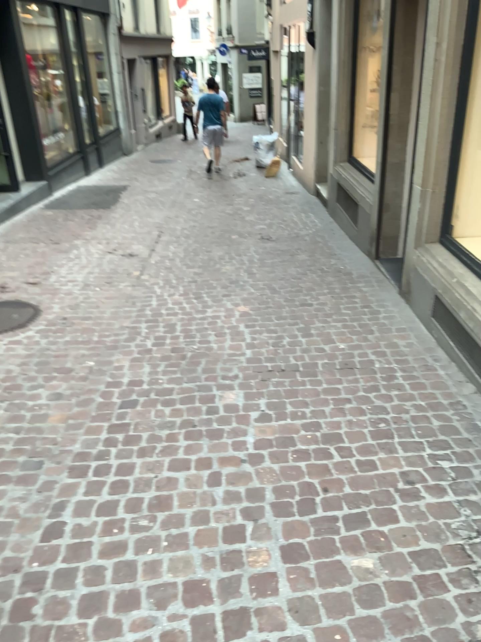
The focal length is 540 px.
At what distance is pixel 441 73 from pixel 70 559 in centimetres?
323

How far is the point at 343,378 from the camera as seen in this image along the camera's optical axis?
3018 millimetres

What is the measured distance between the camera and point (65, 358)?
3.45 metres

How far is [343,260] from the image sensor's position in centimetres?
497

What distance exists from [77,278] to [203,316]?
1.55 metres

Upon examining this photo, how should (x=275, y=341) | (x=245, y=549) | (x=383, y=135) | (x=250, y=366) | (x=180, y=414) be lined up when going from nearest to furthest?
(x=245, y=549)
(x=180, y=414)
(x=250, y=366)
(x=275, y=341)
(x=383, y=135)

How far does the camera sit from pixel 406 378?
9.71 feet

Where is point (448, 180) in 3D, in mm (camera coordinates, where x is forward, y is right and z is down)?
(3430, 1331, -849)

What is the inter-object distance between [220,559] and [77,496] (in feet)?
2.31

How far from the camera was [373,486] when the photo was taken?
2.18 meters

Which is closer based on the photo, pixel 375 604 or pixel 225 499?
pixel 375 604

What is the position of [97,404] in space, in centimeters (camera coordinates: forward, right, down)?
(292, -77, 49)

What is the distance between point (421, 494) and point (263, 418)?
848 millimetres

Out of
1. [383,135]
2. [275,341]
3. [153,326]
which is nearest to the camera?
[275,341]

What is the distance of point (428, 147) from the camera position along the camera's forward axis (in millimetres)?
3463

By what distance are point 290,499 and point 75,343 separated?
6.80ft

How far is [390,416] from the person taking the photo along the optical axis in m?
2.64

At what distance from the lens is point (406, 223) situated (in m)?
4.40

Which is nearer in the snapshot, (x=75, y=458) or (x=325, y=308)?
(x=75, y=458)

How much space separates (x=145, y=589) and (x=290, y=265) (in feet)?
11.5

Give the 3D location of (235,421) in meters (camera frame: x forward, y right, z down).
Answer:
(2.68, -0.02, 0.53)

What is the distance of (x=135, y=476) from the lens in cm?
233
